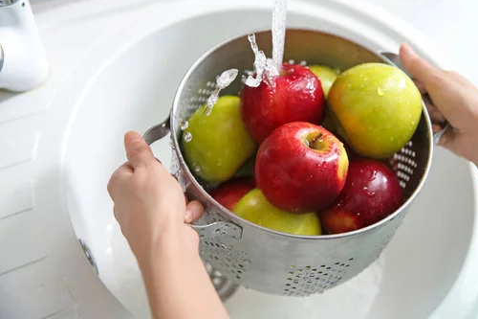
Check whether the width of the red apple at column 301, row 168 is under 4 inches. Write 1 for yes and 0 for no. 1
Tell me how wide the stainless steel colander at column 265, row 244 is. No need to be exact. 9 inches
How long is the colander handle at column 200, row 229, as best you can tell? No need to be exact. 4 inches
